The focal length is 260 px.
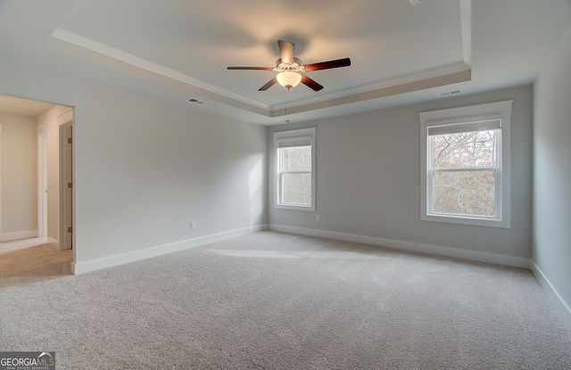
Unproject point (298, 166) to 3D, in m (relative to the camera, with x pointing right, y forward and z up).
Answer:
(0.29, 5.93, 0.42)

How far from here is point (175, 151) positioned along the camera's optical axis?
4.41 meters

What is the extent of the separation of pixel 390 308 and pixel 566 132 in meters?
2.20

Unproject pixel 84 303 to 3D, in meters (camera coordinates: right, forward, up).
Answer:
(-1.94, 2.53, -1.15)

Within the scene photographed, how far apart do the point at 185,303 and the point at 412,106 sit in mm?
4348

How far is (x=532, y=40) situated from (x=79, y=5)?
3.98 meters

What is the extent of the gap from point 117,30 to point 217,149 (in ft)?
8.78

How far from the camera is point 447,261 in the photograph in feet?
12.5

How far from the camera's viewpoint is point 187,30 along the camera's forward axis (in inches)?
102

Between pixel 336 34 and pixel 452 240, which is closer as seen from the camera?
pixel 336 34

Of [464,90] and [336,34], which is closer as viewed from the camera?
[336,34]

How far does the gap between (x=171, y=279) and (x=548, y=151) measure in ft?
14.6

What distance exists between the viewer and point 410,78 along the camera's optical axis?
3.73 m

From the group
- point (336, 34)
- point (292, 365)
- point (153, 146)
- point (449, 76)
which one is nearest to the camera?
point (292, 365)

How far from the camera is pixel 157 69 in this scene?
11.2 feet

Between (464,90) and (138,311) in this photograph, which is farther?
(464,90)

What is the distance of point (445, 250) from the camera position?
13.5 ft

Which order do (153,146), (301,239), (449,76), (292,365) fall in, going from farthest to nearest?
(301,239)
(153,146)
(449,76)
(292,365)

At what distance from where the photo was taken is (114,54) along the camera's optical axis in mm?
3008

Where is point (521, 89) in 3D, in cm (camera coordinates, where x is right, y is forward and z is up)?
(318, 353, 128)

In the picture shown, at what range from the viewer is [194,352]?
1.83 metres

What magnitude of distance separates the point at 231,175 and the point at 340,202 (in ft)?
7.49

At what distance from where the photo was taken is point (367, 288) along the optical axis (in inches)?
114
